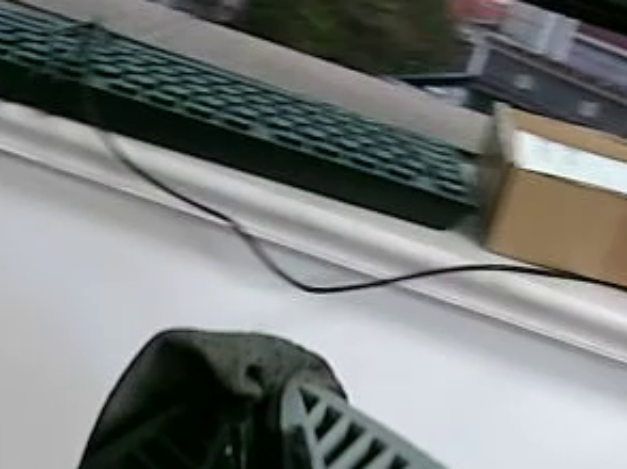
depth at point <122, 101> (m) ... 0.51
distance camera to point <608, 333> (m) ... 0.52
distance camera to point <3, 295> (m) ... 0.56
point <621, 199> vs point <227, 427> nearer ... point <227, 427>
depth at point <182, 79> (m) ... 0.57
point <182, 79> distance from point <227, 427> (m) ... 0.47
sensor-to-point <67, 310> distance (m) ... 0.56
